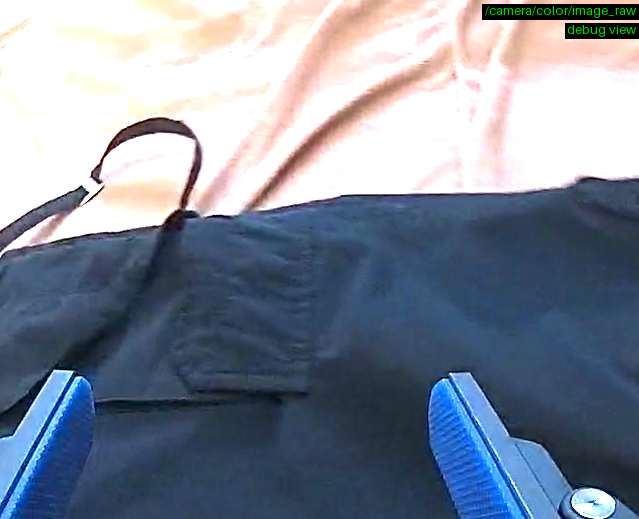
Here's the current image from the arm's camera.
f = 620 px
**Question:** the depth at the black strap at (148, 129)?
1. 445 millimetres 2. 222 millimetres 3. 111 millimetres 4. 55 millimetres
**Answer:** 1

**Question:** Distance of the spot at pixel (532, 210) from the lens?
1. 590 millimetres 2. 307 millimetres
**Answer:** 2

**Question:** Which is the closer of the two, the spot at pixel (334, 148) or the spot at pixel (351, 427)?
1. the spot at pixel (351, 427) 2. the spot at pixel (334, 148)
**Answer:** 1

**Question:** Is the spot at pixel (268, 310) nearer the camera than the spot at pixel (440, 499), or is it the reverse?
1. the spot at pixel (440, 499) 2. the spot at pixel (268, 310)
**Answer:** 1

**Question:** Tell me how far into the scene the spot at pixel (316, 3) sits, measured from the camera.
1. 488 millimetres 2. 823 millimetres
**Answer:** 1

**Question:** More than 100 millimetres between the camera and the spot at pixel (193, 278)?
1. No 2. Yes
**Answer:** 2

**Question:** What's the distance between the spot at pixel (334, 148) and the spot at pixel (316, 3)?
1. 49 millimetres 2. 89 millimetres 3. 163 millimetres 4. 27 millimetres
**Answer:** 3

